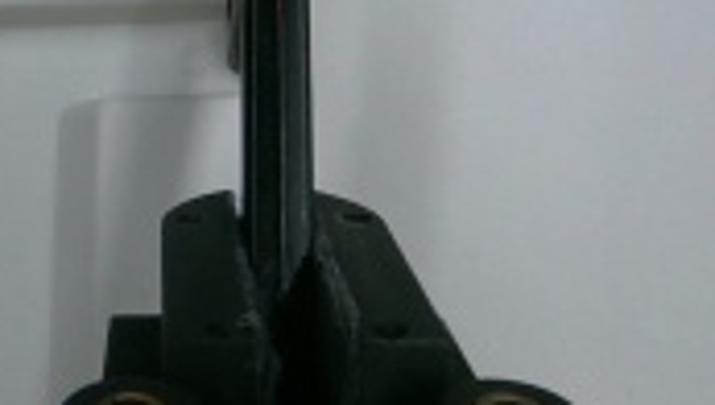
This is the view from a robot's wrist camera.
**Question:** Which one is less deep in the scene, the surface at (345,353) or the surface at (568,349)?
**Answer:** surface at (345,353)

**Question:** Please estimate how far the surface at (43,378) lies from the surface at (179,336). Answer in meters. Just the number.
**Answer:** 0.080

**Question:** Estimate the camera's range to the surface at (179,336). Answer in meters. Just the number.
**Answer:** 0.076

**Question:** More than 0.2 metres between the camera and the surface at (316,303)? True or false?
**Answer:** false

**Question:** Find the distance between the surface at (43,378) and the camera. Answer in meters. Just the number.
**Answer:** 0.145

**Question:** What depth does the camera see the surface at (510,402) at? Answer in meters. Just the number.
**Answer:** 0.076

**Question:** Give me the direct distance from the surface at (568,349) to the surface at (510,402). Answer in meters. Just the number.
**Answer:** 0.070

